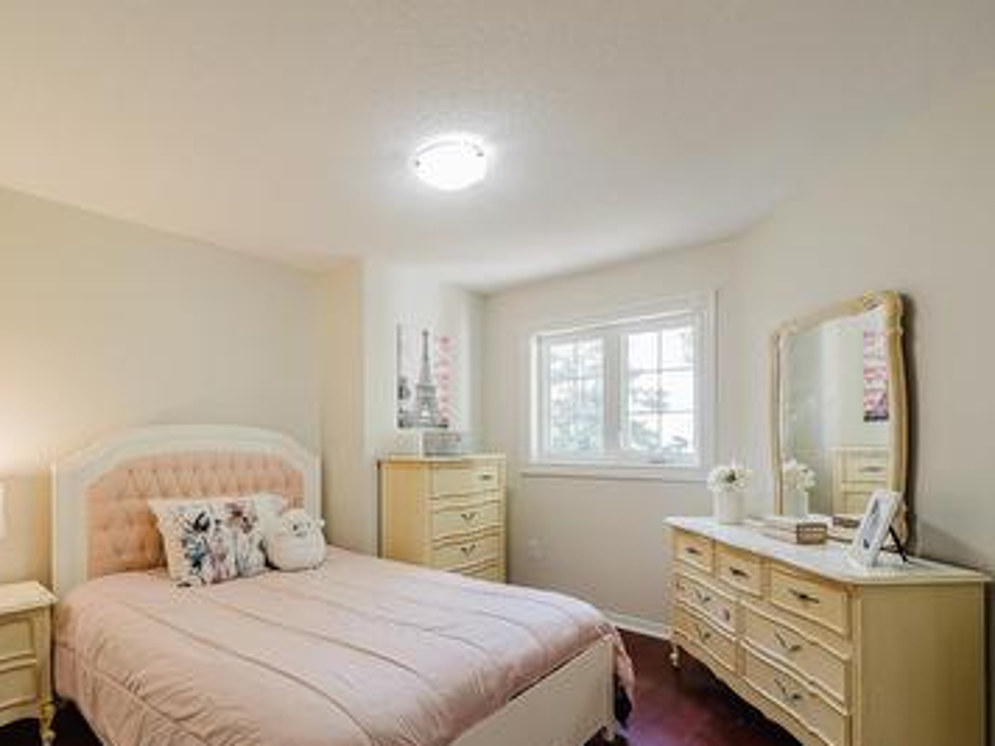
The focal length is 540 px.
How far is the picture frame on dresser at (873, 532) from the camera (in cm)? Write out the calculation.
Edges: (889, 488), (861, 564)
True size: about 28.6 cm
Size in pixels = sqrt((889 - 861)^2 + (564 - 488)^2) = 81 px
Distance from the camera = focal length * true size / size in pixels = 540 * 28.6 / 81 = 190.7 cm
